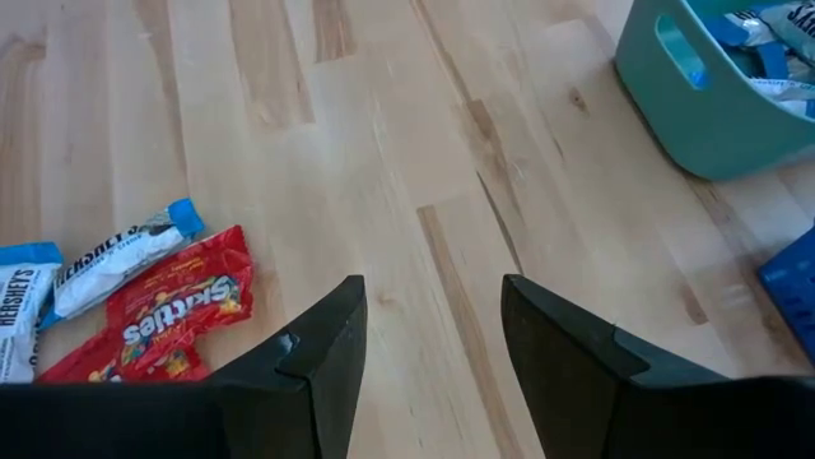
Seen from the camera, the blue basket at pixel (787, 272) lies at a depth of 0.206 m.
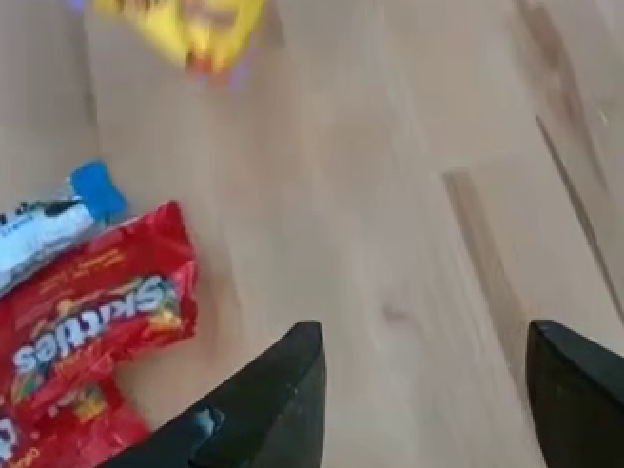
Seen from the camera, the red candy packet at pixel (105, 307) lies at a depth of 0.215 m.
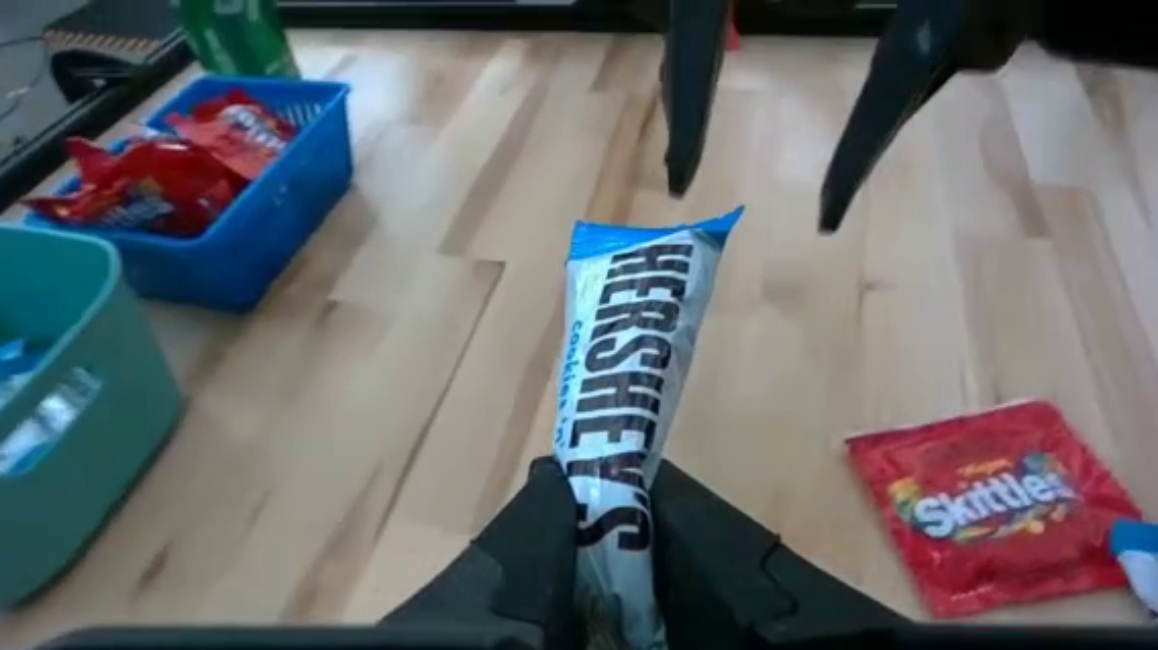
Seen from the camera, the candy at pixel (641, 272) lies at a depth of 0.107 m.
